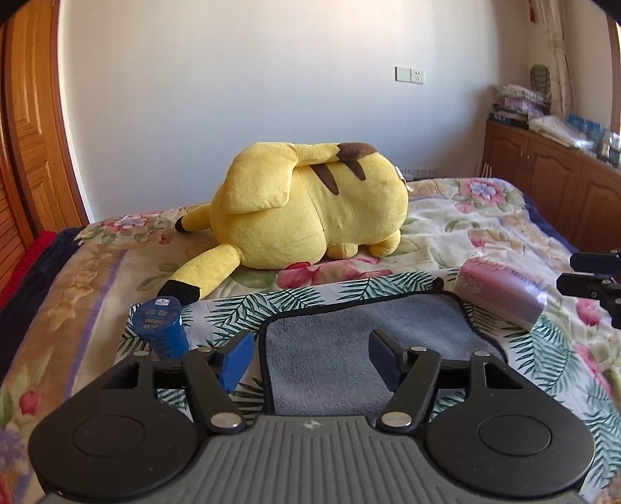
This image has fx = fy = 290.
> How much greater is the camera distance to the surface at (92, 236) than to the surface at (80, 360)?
26.9 centimeters
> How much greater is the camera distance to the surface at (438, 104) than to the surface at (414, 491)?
130.6 centimeters
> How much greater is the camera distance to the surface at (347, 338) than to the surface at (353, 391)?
7.4 centimeters
